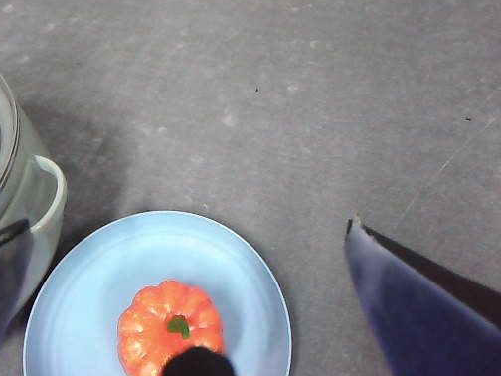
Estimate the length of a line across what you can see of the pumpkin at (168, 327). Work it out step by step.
Actual size ≈ 7.1 cm
Edges: (119, 352), (213, 305)
Size in the image = √((213 - 119)² + (352 - 305)²) = 105 px
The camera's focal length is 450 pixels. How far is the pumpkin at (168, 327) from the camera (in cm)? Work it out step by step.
Distance = focal length × actual size / size in the image = 450 × 7.1 / 105 = 30.4 cm
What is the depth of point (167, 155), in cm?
46.0
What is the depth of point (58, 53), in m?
0.56
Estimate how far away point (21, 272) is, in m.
0.12
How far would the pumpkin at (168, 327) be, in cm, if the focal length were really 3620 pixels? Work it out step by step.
Distance = focal length × actual size / size in the image = 3620 × 7.1 / 105 = 244.8 cm
